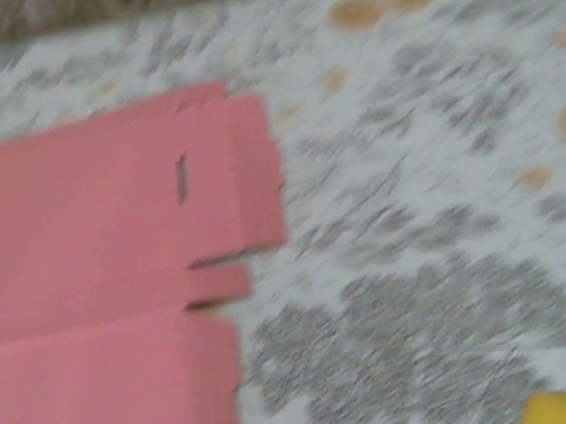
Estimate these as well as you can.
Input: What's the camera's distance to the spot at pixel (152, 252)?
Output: 375 mm
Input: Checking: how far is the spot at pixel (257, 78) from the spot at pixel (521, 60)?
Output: 169 mm
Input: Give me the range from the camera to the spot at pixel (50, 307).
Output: 367 mm
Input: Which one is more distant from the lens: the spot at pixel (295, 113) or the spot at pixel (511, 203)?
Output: the spot at pixel (295, 113)
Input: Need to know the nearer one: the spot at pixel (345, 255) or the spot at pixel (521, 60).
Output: the spot at pixel (345, 255)
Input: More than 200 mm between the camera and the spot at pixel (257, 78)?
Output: yes
